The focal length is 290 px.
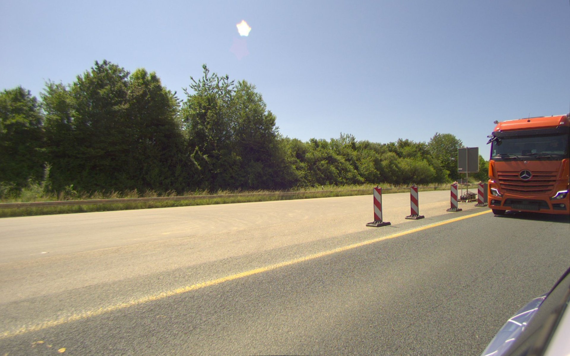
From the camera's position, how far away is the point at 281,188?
36.2m

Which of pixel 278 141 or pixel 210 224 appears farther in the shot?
pixel 278 141

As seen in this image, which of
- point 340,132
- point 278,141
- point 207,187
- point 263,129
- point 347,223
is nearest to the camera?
point 347,223

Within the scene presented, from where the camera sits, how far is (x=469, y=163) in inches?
779

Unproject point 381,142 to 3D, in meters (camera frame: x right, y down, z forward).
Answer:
(18.96, -5.94, 55.94)

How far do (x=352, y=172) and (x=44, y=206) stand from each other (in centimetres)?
3755

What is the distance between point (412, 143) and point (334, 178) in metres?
32.3

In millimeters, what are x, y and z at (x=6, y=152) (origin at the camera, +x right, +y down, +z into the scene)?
(-22286, -1691, 23892)

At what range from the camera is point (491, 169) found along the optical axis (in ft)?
38.2

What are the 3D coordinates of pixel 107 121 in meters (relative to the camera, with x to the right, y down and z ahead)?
(-15.25, -4.53, 25.90)

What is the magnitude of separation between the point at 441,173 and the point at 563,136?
62.2 m

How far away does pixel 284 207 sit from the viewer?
61.4 ft

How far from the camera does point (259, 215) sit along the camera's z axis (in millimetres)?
13765

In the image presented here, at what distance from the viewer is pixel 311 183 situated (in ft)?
126

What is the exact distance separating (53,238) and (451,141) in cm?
8731

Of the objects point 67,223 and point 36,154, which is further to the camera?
point 36,154

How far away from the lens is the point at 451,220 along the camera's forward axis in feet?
32.8

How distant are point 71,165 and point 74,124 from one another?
3.24 m

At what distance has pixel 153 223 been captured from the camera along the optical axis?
1186 cm

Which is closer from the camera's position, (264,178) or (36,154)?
(36,154)

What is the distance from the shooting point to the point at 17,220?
48.0ft

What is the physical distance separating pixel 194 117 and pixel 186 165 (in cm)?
617

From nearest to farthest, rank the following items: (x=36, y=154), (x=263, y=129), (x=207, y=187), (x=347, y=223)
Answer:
1. (x=347, y=223)
2. (x=36, y=154)
3. (x=207, y=187)
4. (x=263, y=129)
